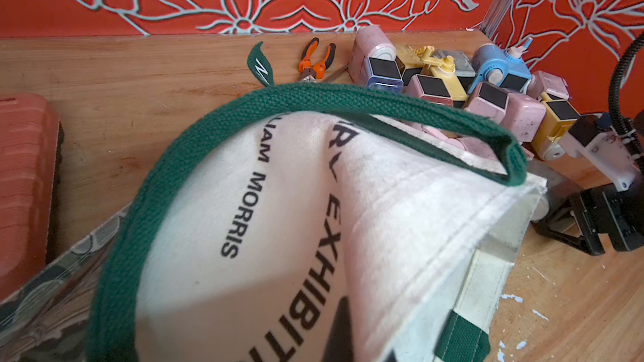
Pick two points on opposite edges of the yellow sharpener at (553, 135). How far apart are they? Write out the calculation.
Actual size ≈ 9.8 cm
Edges: (548, 159), (561, 99)
Apparent size = sqrt((561 - 548)^2 + (159 - 99)^2) = 61 px
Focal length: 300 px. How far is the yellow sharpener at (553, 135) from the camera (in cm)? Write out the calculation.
Distance = focal length * actual size / apparent size = 300 * 9.8 / 61 = 48.2 cm
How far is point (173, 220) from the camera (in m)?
0.130
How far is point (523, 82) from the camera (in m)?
0.584
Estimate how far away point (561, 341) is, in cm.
32.3
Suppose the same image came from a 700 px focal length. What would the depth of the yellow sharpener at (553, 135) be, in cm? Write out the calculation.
Distance = focal length * actual size / apparent size = 700 * 9.8 / 61 = 112.5 cm
